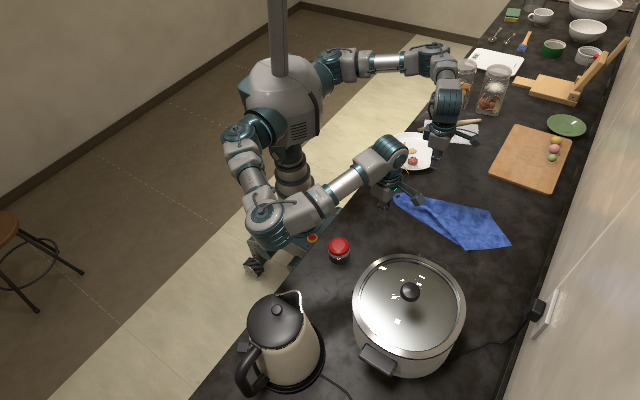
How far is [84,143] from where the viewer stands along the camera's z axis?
2758mm

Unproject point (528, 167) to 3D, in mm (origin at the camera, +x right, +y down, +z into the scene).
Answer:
(699, -109, 1261)

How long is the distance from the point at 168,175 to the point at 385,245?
1925 millimetres

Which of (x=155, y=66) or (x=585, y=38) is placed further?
(x=155, y=66)

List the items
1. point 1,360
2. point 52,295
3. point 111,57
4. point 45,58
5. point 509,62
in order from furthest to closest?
1. point 111,57
2. point 45,58
3. point 52,295
4. point 1,360
5. point 509,62

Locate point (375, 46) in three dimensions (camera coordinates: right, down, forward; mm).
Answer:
(514, -1422, 3487)

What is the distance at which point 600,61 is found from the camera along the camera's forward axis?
1339 mm

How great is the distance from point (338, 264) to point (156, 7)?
2694 millimetres

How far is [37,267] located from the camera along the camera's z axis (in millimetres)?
2158

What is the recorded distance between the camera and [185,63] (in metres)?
3.21

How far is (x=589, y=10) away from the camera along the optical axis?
69.78 inches

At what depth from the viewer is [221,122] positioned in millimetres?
2916

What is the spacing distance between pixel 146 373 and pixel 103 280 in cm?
63.1

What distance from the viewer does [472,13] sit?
317.6cm

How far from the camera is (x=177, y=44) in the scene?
3080 millimetres

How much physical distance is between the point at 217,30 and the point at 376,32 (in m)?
1.50

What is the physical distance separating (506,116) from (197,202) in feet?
5.89

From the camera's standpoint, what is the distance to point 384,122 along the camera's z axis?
275.7cm

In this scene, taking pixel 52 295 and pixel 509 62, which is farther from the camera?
pixel 52 295

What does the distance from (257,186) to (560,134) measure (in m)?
1.13

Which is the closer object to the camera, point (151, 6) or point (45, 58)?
point (45, 58)

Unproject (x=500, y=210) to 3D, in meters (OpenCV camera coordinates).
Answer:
(0.563, 0.033, 1.173)

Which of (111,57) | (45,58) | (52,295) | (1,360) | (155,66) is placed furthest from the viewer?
(155,66)
